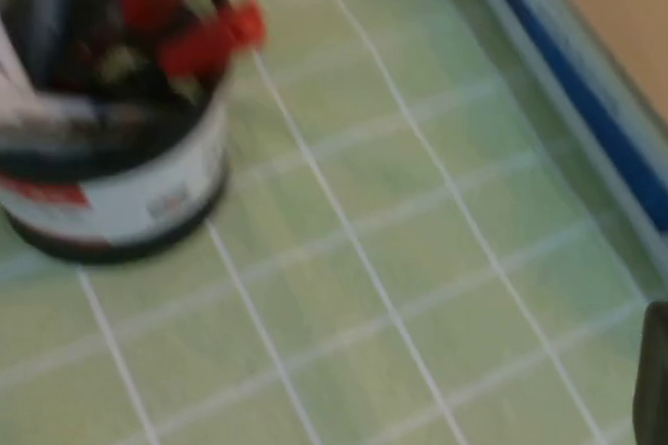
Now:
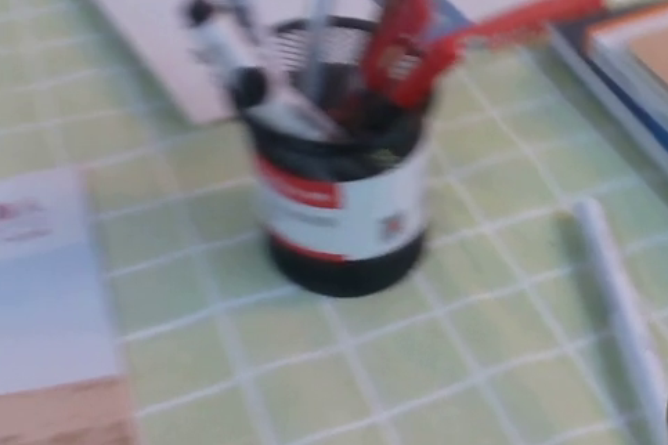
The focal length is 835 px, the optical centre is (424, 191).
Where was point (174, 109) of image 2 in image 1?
out of view
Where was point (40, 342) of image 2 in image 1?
out of view
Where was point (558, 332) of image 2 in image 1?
[385, 293]
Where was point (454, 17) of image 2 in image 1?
out of view
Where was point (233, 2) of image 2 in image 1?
out of view
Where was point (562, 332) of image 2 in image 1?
[390, 293]
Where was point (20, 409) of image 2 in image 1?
out of view
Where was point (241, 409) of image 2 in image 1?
out of view
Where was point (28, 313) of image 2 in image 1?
out of view
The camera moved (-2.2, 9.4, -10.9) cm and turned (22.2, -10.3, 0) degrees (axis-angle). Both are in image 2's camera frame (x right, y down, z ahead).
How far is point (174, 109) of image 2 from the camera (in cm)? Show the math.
In image 1: out of view, so can't triangulate
Estimated depth ≈ 49.5 cm
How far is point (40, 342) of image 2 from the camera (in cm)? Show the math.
In image 1: out of view, so can't triangulate
Estimated depth ≈ 38.1 cm
